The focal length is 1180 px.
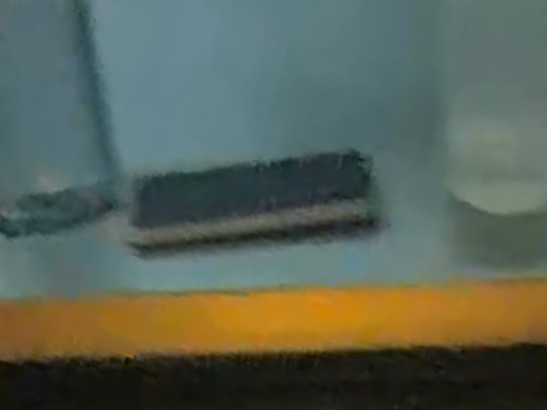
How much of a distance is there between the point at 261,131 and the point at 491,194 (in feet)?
0.93

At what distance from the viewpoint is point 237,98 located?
0.99 meters

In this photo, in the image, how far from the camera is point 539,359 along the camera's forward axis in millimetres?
700

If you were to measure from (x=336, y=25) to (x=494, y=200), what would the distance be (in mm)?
164

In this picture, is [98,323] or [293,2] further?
[293,2]

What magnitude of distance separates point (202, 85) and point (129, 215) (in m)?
0.24

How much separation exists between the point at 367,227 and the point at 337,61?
167 mm

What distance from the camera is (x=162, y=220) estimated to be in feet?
2.52

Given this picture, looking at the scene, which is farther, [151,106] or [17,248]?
[151,106]

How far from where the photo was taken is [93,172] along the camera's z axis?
78.1 cm

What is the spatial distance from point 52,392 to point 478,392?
26.2cm

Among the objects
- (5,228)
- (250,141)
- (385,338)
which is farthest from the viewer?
(250,141)

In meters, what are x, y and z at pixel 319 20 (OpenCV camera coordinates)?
(0.033, -0.130, 0.824)

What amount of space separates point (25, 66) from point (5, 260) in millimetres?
156

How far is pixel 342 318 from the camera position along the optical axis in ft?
2.29

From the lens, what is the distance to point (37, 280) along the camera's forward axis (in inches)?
31.99

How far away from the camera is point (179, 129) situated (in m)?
1.07

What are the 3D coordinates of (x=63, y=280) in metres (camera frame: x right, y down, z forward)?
(-0.143, 0.051, 0.801)

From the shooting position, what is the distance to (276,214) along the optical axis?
750 millimetres

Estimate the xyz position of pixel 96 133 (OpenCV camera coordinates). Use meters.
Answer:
(-0.116, -0.047, 0.765)

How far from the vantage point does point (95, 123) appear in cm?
76.1

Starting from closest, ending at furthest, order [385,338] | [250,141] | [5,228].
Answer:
[385,338], [5,228], [250,141]
